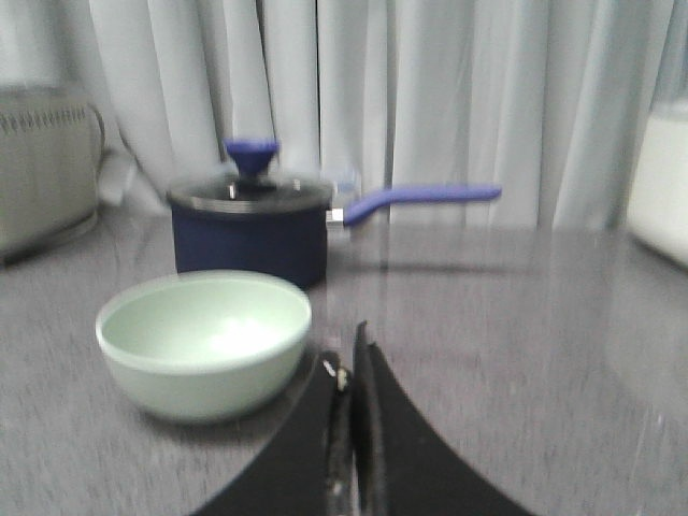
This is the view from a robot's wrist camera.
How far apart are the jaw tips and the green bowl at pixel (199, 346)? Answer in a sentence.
Measured at the fingertips, my distance to the green bowl at pixel (199, 346) is 30.7 centimeters.
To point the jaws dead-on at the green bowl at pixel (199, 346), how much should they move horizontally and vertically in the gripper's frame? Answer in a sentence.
To line the gripper up with the green bowl at pixel (199, 346) in its own frame, it should move 11.1 centimeters to the left and 14.1 centimeters down.
